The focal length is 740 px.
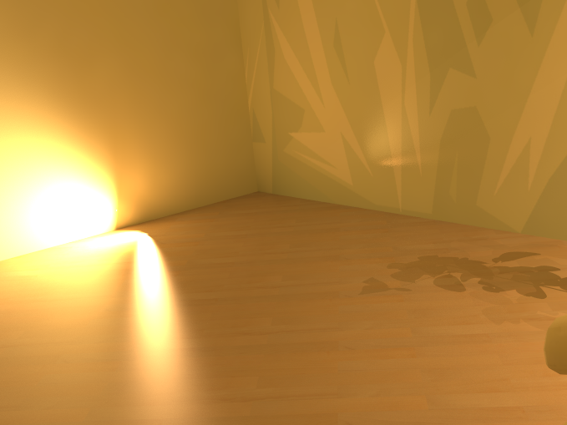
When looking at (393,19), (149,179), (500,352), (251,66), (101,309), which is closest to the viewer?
(500,352)

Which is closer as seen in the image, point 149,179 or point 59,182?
point 59,182

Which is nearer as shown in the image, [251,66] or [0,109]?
[0,109]

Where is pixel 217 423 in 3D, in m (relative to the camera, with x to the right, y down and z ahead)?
(-0.15, 0.48, 1.69)

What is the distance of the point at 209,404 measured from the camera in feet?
5.85

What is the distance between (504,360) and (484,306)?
1.18 feet

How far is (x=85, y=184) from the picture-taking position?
341 centimetres

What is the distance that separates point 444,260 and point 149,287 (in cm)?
106

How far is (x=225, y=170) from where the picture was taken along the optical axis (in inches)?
155

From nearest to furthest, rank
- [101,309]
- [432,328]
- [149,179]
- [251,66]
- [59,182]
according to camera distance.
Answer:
[432,328] → [101,309] → [59,182] → [149,179] → [251,66]

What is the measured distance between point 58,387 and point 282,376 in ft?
1.95

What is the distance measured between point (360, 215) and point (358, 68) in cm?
66

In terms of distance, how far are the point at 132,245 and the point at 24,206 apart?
20.3 inches

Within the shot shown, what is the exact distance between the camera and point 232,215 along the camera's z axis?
3.61 meters

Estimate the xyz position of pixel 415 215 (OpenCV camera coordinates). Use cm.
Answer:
(57, 1, 326)

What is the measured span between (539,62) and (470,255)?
725mm

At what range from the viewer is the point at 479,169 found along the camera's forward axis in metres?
2.95

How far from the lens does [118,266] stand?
295cm

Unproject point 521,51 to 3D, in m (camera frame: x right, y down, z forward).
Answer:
(0.86, -0.58, 2.68)

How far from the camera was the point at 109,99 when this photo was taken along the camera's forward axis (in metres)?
3.44

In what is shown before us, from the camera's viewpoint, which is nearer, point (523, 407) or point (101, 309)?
point (523, 407)

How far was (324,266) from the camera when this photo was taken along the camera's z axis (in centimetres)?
271

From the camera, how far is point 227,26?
12.5 feet
